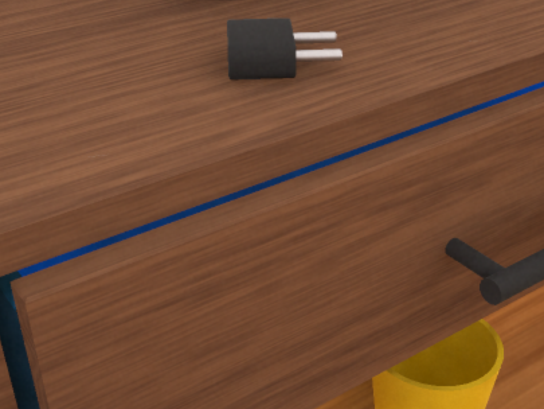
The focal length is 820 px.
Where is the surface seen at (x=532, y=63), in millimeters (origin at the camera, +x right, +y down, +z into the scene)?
(105, -57, 332)

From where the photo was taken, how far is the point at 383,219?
30.0cm

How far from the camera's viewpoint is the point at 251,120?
28.3 centimetres

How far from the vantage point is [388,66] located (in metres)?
0.322

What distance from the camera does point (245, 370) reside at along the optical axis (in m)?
0.291

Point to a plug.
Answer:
[272,49]

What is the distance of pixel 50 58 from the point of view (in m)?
0.333

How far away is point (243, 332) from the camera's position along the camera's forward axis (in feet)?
0.925

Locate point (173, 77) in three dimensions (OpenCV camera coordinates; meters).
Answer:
(-0.038, -0.049, 0.315)

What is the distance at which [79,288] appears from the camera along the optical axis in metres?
0.233

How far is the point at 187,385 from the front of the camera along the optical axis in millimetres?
277
